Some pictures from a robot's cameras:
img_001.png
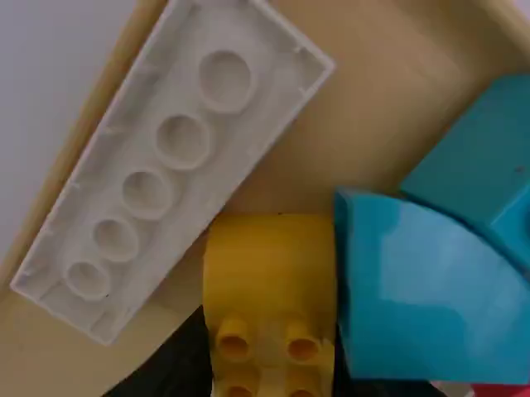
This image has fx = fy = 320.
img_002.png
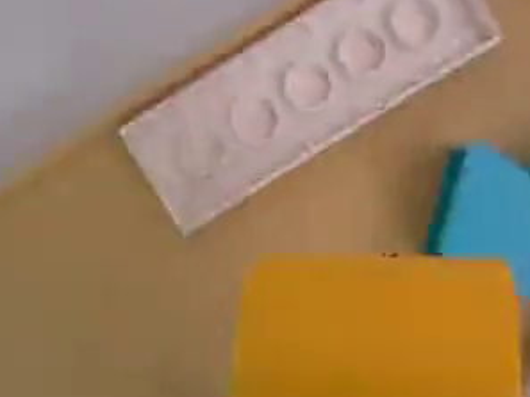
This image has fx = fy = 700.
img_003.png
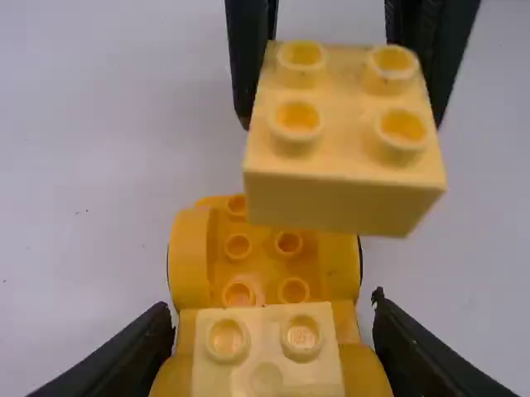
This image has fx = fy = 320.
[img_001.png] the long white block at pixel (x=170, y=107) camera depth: 6.6 cm
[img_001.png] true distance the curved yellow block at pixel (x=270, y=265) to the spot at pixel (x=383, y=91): 4.6 cm
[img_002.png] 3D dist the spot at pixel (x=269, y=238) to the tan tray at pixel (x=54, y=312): 6.5 cm
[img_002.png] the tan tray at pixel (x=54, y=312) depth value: 20.5 cm
